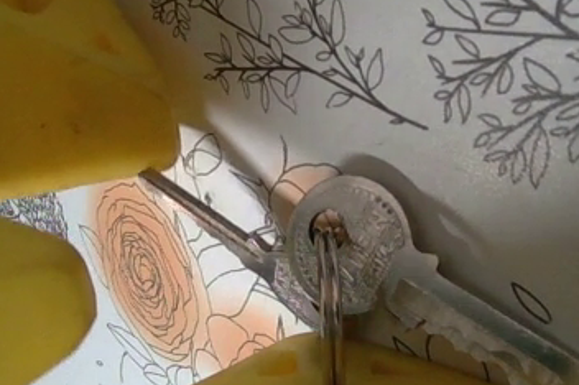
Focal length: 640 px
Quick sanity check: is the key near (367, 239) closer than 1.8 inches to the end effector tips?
Yes.
